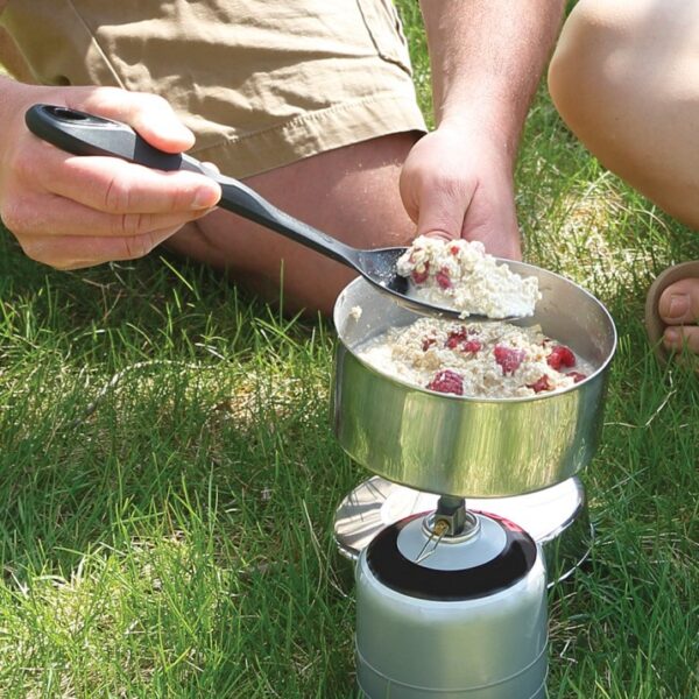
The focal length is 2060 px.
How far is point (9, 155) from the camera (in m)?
1.26
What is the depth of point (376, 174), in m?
1.60
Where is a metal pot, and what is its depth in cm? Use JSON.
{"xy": [470, 424], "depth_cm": 108.2}
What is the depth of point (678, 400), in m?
1.42
